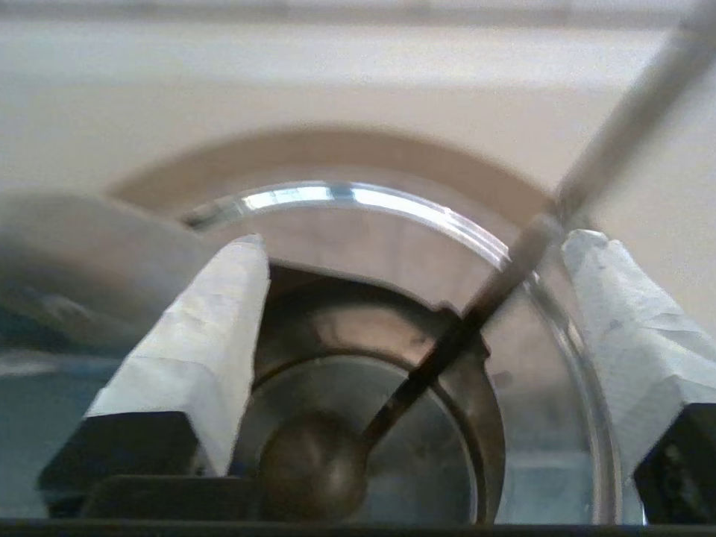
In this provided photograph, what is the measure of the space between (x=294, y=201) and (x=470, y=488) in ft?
0.494

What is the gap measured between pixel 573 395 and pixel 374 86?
19.5 centimetres

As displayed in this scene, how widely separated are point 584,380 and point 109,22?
0.306 meters

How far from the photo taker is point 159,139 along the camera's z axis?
0.873ft

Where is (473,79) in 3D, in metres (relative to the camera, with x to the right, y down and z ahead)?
(0.066, -0.108, 0.277)

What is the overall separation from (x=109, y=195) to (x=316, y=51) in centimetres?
13.5

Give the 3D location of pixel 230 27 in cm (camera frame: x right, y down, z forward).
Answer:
(-6.9, -13.2, 26.8)

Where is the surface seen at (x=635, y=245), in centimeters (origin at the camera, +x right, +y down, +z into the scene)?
(13.2, -1.1, 22.6)

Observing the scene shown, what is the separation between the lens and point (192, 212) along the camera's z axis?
0.789 feet

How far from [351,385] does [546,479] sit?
82mm

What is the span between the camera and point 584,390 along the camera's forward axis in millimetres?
197

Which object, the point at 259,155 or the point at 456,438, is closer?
the point at 456,438

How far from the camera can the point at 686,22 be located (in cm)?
25.9

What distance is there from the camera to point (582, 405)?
0.632 ft

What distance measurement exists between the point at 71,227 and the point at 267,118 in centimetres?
12.1

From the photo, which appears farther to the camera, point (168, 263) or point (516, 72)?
point (516, 72)

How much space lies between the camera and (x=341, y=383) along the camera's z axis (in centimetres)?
19.8

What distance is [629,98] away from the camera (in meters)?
0.269

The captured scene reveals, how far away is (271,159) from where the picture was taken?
0.254 metres

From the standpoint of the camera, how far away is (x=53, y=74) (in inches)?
11.49

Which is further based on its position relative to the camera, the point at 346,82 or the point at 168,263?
the point at 346,82
